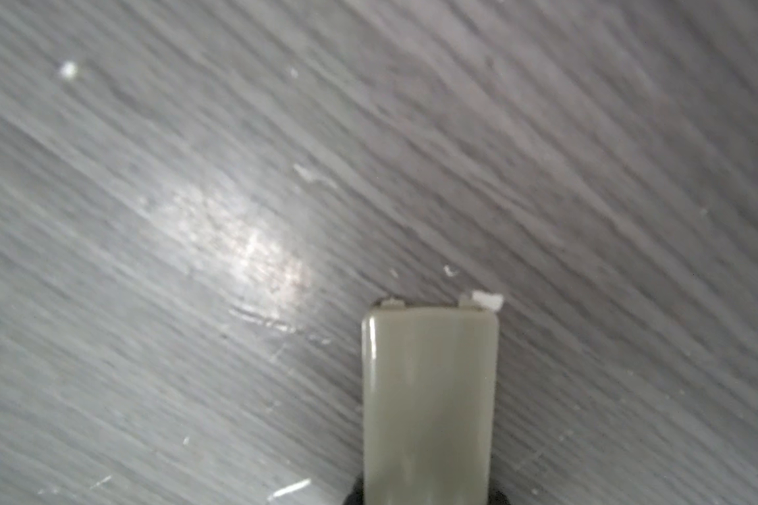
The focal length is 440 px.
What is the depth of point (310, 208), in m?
0.07
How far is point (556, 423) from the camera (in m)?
0.09
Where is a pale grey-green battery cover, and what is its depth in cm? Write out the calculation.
Location: (429, 349)
Edges: (364, 452), (489, 452)
Size in pixels = 489 - 364 = 125 px
Actual size: about 2.3 cm
Depth = focal length * actual size / size in pixels = 440 * 2.3 / 125 = 8.1 cm
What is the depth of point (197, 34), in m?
0.06
